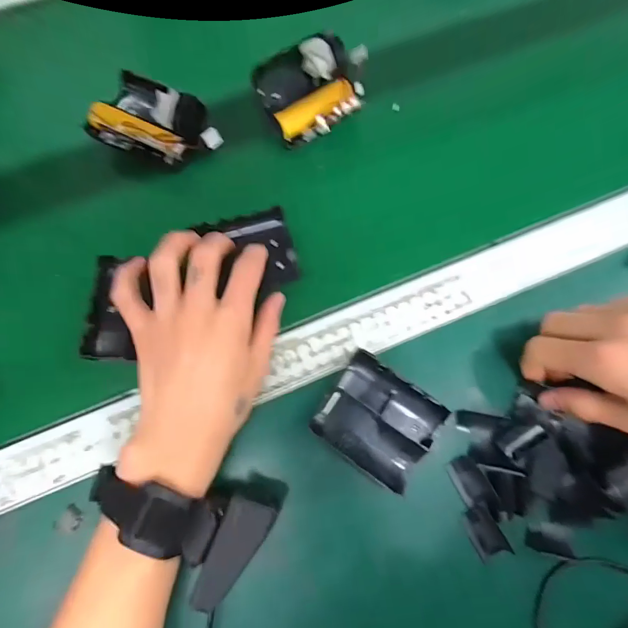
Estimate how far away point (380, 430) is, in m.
0.268
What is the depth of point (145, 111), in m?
0.315
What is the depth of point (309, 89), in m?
0.314
